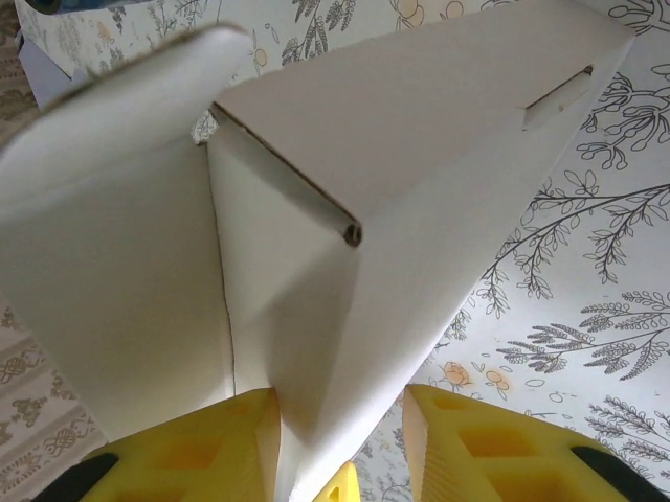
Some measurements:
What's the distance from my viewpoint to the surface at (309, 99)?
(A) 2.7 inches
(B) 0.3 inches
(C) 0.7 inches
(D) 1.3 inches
A
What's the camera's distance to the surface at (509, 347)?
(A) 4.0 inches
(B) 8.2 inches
B
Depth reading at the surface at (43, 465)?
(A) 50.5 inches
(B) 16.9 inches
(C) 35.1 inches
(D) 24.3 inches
D
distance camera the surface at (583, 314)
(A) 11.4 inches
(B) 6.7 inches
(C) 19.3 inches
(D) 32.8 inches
B
